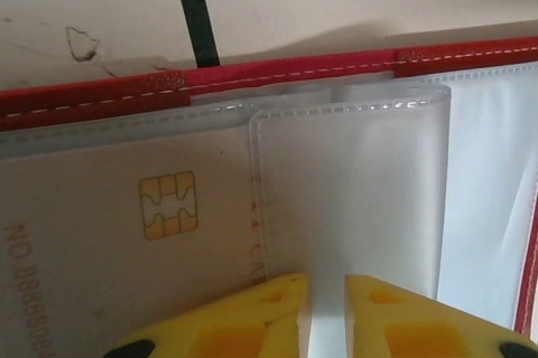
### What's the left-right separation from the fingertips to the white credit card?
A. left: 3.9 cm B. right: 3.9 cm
A

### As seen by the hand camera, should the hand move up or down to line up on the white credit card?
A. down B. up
B

